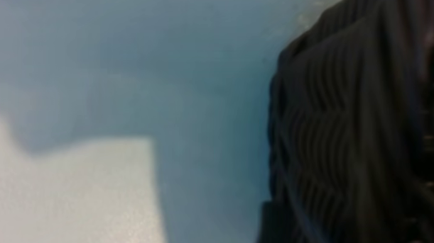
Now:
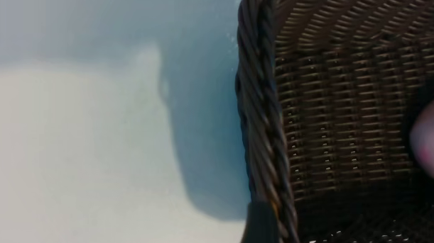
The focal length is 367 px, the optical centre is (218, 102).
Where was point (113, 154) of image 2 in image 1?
[68, 190]
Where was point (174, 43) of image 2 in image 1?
[193, 5]
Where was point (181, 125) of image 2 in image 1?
[190, 147]
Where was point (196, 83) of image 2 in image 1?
[223, 79]
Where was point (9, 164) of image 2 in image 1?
out of view
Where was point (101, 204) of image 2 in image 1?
out of view
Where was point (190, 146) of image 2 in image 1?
[200, 181]
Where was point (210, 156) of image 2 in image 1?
[230, 199]
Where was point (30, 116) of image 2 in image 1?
out of view
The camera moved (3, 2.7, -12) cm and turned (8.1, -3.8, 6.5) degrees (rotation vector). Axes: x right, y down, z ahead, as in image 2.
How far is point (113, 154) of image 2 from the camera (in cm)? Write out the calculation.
Same point in image 1: (68, 190)
Lens distortion: small
Corrected for the turn = (68, 190) rotated by (-8.1, 3.8, -6.5) degrees = (103, 260)
Disparity in y = 260 - 154 = 106 px
Pixels from centre = 260 - 102 = 158 px
Depth = (focal length × move down - pixels from centre × move ahead) / disparity = (367 × 2.7 - 158 × (-12)) / 106 = (990.9 - (-1896)) / 106 = 2886.9 / 106 = 27.2 cm
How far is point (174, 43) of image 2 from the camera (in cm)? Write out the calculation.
Same point in image 1: (193, 5)
Lens distortion: small
Corrected for the turn = (193, 5) rotated by (-8.1, 3.8, -6.5) degrees = (210, 61)
Disparity in x = 210 - 174 = 36 px
Pixels from centre = 210 - 218 = -8 px
Depth = (focal length × move right - pixels from centre × move ahead) / disparity = (367 × 3 - (-8) × (-12)) / 36 = (1101 - 96) / 36 = 1005 / 36 = 27.9 cm
